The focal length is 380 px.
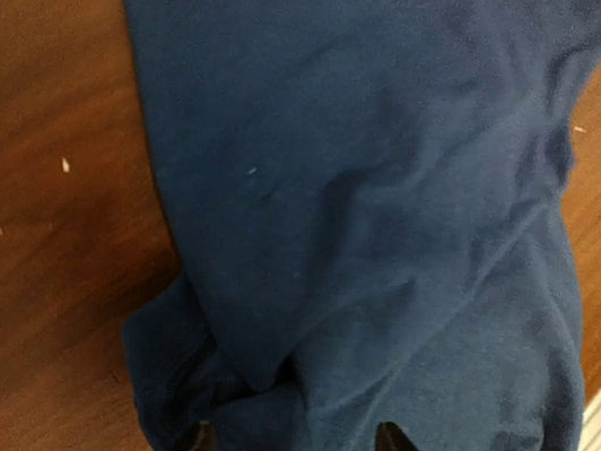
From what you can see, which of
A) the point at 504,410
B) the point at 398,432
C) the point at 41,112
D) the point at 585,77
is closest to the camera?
the point at 398,432

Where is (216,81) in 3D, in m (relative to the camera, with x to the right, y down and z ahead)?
(-0.032, -0.056, 0.139)

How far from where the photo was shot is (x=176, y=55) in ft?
0.443

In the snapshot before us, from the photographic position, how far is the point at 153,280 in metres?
0.134

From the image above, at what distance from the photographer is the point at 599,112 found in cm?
20.6

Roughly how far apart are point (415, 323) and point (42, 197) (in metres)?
0.158

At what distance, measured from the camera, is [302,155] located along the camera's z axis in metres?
0.145

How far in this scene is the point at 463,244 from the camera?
0.529ft

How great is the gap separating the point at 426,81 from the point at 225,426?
168 millimetres

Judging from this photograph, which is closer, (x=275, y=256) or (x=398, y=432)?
(x=398, y=432)

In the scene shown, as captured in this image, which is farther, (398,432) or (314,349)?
(314,349)

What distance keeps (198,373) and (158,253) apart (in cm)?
4.8

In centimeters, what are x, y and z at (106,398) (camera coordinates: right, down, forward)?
(-7.8, 6.9, 12.8)

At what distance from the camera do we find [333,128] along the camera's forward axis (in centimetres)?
14.8

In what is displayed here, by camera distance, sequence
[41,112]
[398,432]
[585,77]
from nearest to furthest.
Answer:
1. [398,432]
2. [41,112]
3. [585,77]

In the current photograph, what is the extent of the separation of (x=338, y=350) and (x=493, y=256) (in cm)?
8.9

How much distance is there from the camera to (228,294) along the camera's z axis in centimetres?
13.5

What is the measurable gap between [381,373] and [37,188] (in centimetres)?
15.5

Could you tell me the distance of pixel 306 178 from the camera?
0.145m

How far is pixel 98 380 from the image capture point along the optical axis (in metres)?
0.127

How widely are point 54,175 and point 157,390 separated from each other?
93mm

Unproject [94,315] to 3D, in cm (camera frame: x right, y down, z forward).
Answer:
(-7.9, 3.4, 12.8)

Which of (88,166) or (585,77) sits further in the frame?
(585,77)
